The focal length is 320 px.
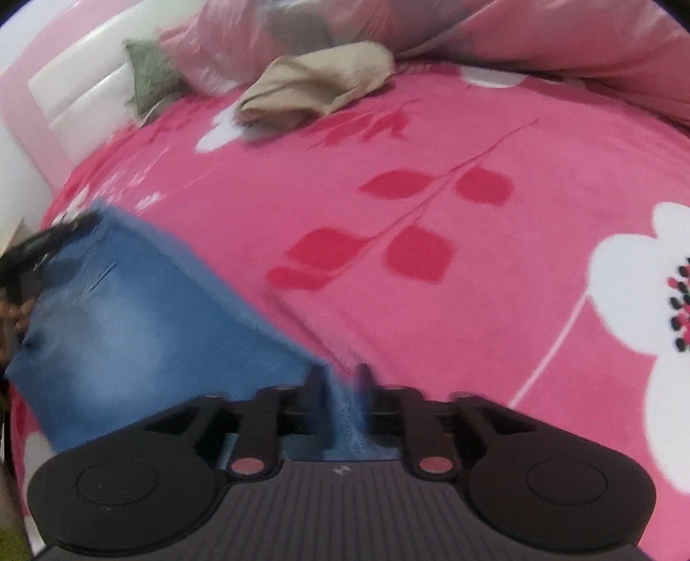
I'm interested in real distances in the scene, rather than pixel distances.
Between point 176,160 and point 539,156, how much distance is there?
1.554 feet

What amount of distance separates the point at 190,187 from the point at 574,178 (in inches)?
15.52

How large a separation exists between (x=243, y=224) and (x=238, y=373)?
150 millimetres

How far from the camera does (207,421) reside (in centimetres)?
7.0

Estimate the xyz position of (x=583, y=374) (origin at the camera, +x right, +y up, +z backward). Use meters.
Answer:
(0.121, -0.039, -0.125)

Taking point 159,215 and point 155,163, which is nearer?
point 159,215

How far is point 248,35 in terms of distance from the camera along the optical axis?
0.401 m

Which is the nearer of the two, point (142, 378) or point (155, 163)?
point (142, 378)

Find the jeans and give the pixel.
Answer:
(130,319)

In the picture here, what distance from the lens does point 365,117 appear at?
32.2 cm

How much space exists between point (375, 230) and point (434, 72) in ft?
1.053

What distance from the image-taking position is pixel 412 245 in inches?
7.97

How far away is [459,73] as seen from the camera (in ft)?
1.116

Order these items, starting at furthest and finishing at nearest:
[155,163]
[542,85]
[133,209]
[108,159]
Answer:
[108,159], [155,163], [133,209], [542,85]

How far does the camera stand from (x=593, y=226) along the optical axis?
167mm

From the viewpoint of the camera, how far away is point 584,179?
188mm

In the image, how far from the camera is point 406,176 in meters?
0.242

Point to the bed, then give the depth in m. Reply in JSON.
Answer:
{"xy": [460, 309], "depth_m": 0.169}

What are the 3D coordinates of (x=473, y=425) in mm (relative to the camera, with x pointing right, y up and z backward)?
(32, -31, -70)
